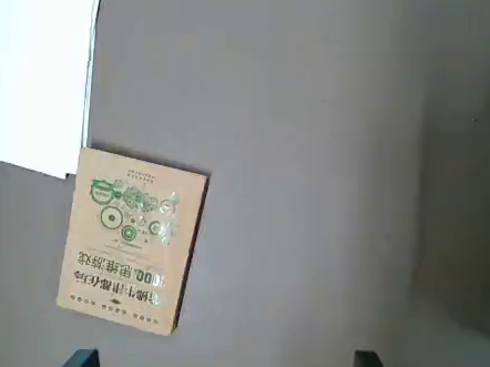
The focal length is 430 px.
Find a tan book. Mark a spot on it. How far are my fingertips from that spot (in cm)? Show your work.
Where the fingertips would meet: pixel (229, 357), depth: about 15.6 cm
Tan book: pixel (135, 209), depth: about 57.4 cm
Forward = object depth - fingertip depth = 57.4 - 15.6 = 41.8 cm
Right of the fingertips: about -14.7 cm
Down from the fingertips: about -6.3 cm
Straight-line distance = sqrt(forward^2 + right^2 + down^2) = sqrt(41.8^2 + (-14.7)^2 + (-6.3)^2) = 44.8 cm
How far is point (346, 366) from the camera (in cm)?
60.5
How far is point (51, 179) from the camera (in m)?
0.595
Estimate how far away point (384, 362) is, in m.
0.599
